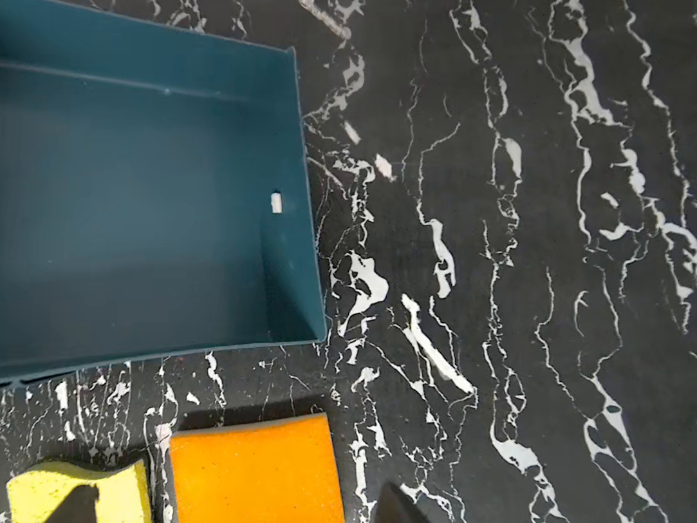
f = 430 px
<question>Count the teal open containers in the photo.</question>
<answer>There is one teal open container.</answer>
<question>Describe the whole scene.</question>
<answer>An open teal container sits on a black surface with white marble-like veins. Below it are an orange sponge-like block and a yellow one, partly cut off by the bottom edge. Dark, blurry tips, likely the gripper's, show at the bottom of the view.</answer>
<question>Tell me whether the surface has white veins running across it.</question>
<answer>Yes, white veins run across the dark surface.</answer>
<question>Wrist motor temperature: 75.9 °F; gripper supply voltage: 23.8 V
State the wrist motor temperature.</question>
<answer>75.9 °F</answer>
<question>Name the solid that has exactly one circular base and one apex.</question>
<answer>That solid is a cone.</answer>
<question>distance from camera to pixel (325,199)? Answer in centimeters.</question>
<answer>33.6</answer>
<question>Has the pulled-out teal drawer at (125,190) got more than 50 cm of space between it and the camera? Write 1 for yes and 0 for no.</question>
<answer>0</answer>
<question>From the camera, how far is the orange sponge at (255,480)? Answer in centimeters.</question>
<answer>29.1</answer>
